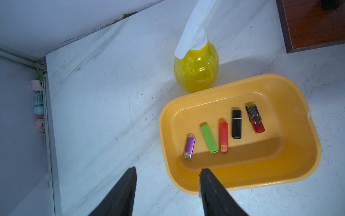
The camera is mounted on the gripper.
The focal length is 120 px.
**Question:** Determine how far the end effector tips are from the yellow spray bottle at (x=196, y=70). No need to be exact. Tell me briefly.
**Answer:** The fingertips are 6 in from the yellow spray bottle at (x=196, y=70).

